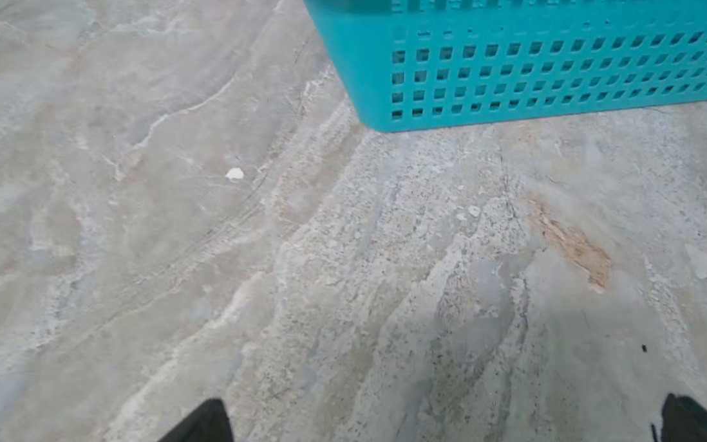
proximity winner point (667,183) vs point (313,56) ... point (667,183)
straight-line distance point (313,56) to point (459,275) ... 17.0 cm
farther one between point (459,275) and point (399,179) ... point (399,179)
